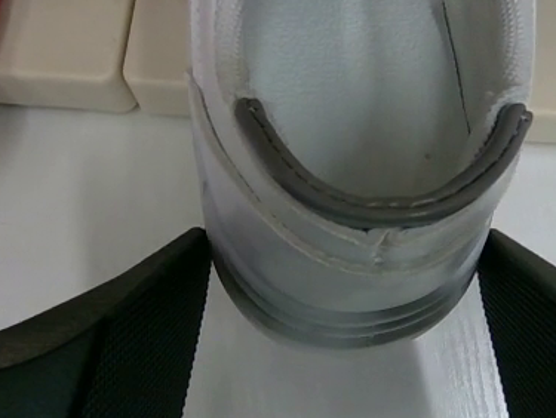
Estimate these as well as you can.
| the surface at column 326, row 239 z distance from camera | 4 in |
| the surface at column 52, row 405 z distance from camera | 3 in |
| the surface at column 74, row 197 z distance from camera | 8 in |
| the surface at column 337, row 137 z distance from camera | 6 in |
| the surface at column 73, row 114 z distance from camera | 8 in |
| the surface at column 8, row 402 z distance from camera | 3 in |
